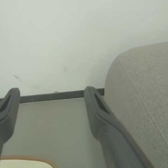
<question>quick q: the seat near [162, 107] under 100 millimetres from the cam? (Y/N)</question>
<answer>N</answer>
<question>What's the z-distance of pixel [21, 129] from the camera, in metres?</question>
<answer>Roughly 0.767 metres.</answer>
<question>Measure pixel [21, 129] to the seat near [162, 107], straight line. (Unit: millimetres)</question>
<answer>~645 millimetres</answer>
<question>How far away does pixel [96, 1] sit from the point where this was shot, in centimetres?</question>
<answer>It's roughly 70.9 centimetres from the lens.</answer>
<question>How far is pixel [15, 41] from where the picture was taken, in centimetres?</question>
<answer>Maybe 76.0 centimetres.</answer>
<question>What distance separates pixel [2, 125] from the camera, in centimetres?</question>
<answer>7.7 centimetres.</answer>
